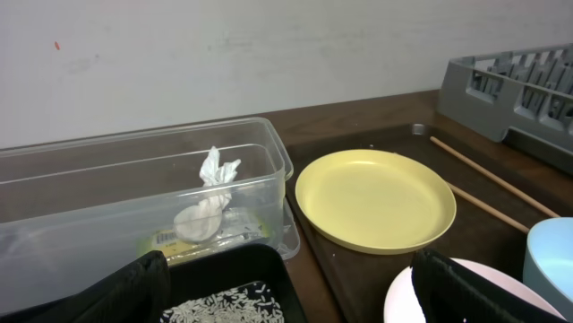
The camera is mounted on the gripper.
Prompt: Next, the distance between the spot at pixel (440, 176) and the spot at pixel (280, 156). (in millimetres) A rough figure will do.
Response: 255 millimeters

Prompt: Next, the distance between the spot at pixel (230, 236) and the spot at pixel (292, 81). (in millimetres) A rough figure will do.
Response: 396 millimeters

Prompt: Next, the distance between the spot at pixel (124, 26) and the spot at pixel (87, 245). (in millimetres) A rough figure will do.
Response: 395 millimeters

Prompt: Distance from camera: which is greater, the spot at pixel (230, 236) or the spot at pixel (124, 26)?
Response: The spot at pixel (124, 26)

Prompt: Give the depth of the spot at pixel (213, 239) relative to the camera. (in millimetres) A rough figure will do.
Response: 278 millimeters

Prompt: Estimate depth: the spot at pixel (87, 245). (in millimetres) A rough figure will do.
Response: 234 millimeters

Prompt: Give me the depth of the spot at pixel (292, 81). (in millimetres) A rough figure will do.
Response: 595 millimeters

